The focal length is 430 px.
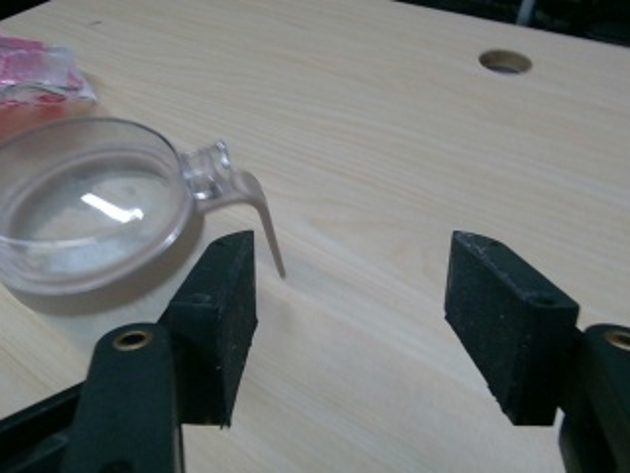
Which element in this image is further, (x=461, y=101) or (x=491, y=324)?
(x=461, y=101)

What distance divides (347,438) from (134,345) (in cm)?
15.4

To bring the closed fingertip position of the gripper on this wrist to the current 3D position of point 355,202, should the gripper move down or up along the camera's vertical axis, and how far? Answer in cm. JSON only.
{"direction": "up", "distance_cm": 3.2}

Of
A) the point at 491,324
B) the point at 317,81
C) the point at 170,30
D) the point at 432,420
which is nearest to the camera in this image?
the point at 491,324

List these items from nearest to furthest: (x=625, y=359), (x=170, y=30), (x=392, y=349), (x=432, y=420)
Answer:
(x=625, y=359)
(x=432, y=420)
(x=392, y=349)
(x=170, y=30)

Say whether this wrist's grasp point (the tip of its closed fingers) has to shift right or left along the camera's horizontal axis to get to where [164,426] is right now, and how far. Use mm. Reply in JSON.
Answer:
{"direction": "left", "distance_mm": 27}

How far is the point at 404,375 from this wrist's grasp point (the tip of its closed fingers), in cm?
12.3

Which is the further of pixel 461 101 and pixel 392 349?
pixel 461 101

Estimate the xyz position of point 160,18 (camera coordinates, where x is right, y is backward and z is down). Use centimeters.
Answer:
(-18.0, -49.6, -25.4)

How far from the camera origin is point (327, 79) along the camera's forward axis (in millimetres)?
397

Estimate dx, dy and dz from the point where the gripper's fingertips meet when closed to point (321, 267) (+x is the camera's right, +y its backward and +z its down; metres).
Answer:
(-0.005, -0.145, 0.010)

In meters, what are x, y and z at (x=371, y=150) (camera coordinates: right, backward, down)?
(0.043, -0.327, -0.065)

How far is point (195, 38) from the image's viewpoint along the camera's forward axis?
46.1 centimetres

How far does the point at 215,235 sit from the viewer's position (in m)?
0.276

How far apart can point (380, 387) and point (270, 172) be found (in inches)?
6.81

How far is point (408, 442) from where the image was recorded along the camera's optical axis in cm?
19.3

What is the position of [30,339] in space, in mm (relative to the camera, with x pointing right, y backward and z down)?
(-155, -231, 56)

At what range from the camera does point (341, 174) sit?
1.020 ft

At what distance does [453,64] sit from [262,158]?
0.723 feet

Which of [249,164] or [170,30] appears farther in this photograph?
[170,30]

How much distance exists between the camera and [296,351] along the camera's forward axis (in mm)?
223

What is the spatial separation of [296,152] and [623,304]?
231 millimetres

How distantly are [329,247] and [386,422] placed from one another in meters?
0.108

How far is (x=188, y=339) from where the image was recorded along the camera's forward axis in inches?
2.86

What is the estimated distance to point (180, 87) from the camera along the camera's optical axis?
39.6 cm

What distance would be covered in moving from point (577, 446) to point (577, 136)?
0.330 metres

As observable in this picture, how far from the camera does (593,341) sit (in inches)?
2.63
